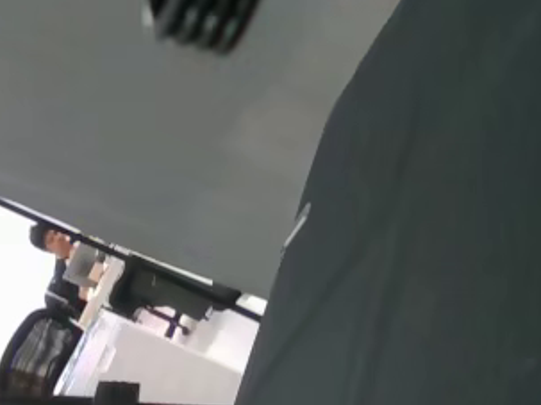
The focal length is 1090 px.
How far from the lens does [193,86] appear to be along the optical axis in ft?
6.260

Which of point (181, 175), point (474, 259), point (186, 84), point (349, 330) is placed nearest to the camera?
point (474, 259)

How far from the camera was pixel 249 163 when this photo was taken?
2086mm

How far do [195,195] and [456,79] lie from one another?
1665 mm

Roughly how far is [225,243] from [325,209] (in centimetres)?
161.4

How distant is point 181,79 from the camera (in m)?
1.895

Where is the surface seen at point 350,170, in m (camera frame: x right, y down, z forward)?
(0.055, -0.022, 0.749)

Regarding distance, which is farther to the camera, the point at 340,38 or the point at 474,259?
the point at 340,38

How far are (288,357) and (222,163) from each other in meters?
1.458

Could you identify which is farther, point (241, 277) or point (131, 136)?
point (241, 277)

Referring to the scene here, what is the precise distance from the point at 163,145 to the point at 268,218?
293 mm

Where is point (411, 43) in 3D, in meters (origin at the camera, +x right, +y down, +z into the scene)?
(0.097, -0.110, 0.748)

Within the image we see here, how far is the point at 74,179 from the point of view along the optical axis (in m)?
2.272

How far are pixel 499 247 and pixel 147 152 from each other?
5.754 ft

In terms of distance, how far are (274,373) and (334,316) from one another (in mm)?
98

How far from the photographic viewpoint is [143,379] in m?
2.720

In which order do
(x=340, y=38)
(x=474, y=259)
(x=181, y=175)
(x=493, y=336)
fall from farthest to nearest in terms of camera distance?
(x=181, y=175) → (x=340, y=38) → (x=474, y=259) → (x=493, y=336)

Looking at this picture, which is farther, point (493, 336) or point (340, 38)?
point (340, 38)

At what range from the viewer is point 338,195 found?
0.751 metres

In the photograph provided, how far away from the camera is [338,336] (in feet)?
1.860

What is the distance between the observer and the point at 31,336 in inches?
155.31

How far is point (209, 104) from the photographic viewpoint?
76.36 inches

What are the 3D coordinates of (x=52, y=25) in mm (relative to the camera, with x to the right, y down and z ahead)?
(-359, -293, 1841)
